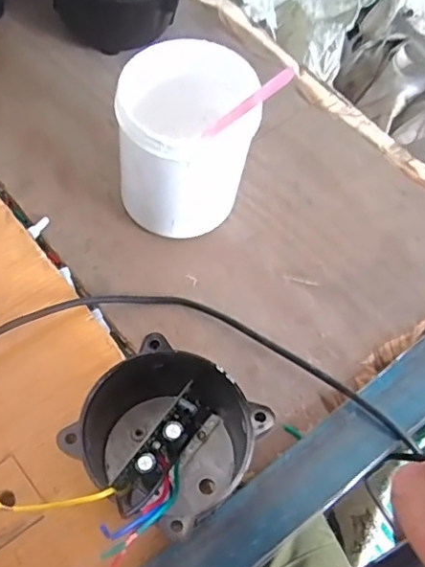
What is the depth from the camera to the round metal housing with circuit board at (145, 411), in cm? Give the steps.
Opposite edges: (232, 380), (122, 517)
Actual size across the view ≈ 10.6 cm
Apparent size = √((232 − 122)² + (517 − 380)²) = 176 px
Focal length ≈ 550 px
Distance = focal length × actual size / apparent size = 550 × 10.6 / 176 = 33.1 cm
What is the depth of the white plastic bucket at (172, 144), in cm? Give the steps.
Opposite edges: (185, 38), (185, 239)
Actual size across the view ≈ 14.7 cm
Apparent size = 239 − 38 = 201 px
Distance = focal length × actual size / apparent size = 550 × 14.7 / 201 = 40.2 cm
